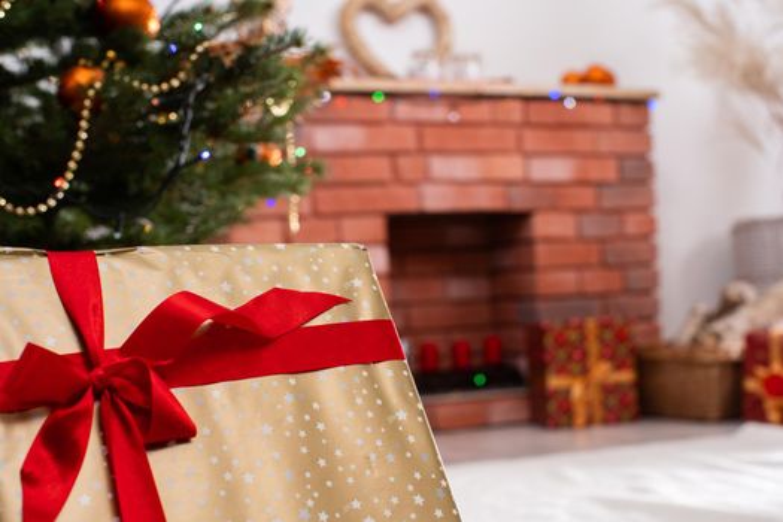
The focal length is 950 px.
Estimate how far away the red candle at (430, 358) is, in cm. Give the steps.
Edges: (429, 341), (429, 371)
Actual span ~ 8.7 cm
Apparent span = 371 - 341 = 30 px
Depth = focal length * actual span / apparent span = 950 * 8.7 / 30 = 275.5 cm
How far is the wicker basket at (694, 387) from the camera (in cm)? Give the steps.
Edges: (638, 380), (740, 380)
Actual span ~ 28.4 cm
Apparent span = 740 - 638 = 102 px
Depth = focal length * actual span / apparent span = 950 * 28.4 / 102 = 264.5 cm
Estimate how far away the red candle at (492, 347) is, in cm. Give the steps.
Edges: (492, 334), (493, 364)
Actual span ~ 8.9 cm
Apparent span = sqrt((493 - 492)**2 + (364 - 334)**2) = 30 px
Depth = focal length * actual span / apparent span = 950 * 8.9 / 30 = 281.8 cm
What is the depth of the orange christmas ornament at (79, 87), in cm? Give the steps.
Edges: (96, 66), (68, 107)
Actual span ~ 5.8 cm
Apparent span = sqrt((96 - 68)**2 + (107 - 66)**2) = 50 px
Depth = focal length * actual span / apparent span = 950 * 5.8 / 50 = 110.2 cm
